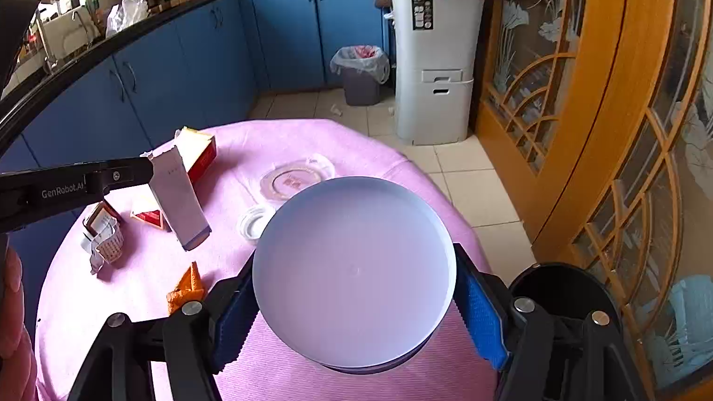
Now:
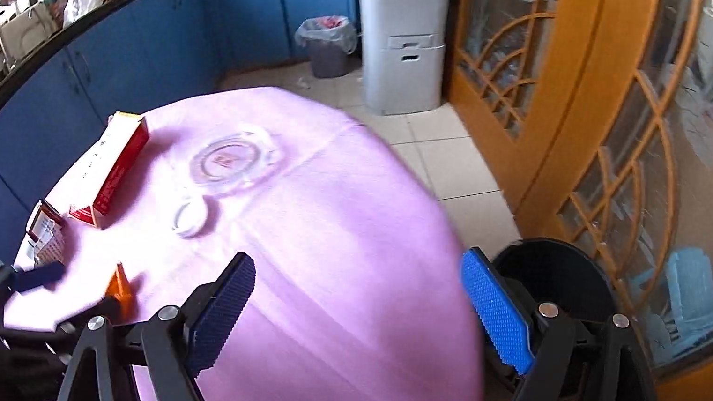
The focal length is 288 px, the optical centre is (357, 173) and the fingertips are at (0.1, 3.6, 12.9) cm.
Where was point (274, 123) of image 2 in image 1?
[335, 154]
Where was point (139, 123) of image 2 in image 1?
[210, 142]
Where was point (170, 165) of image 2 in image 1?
[240, 181]
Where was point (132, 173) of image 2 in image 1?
[200, 184]
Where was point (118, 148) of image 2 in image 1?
[189, 162]
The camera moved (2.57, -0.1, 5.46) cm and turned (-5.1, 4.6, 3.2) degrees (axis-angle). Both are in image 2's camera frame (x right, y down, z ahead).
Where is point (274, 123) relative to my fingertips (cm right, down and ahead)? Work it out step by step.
In image 1: (335, 154)
Lens distortion: too large to triangulate
Depth ≈ 26.7 cm
Right of the camera ≈ -8.0 cm
Down from the camera ≈ -4.8 cm
Offset = (right, down, depth) - fingertips = (-8.0, -4.8, 26.7) - (0.1, 3.6, 12.9) = (-8.1, -8.4, 13.8) cm
Would closing now pinch that exact spot? no
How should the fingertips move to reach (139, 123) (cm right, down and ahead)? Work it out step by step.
In image 1: (210, 142)
Lens distortion: too large to triangulate
Depth ≈ 23.1 cm
Right of the camera ≈ -22.5 cm
Down from the camera ≈ -5.1 cm
Offset = (right, down, depth) - fingertips = (-22.5, -5.1, 23.1) - (0.1, 3.6, 12.9) = (-22.6, -8.7, 10.2) cm
Would closing now pinch that exact spot? no
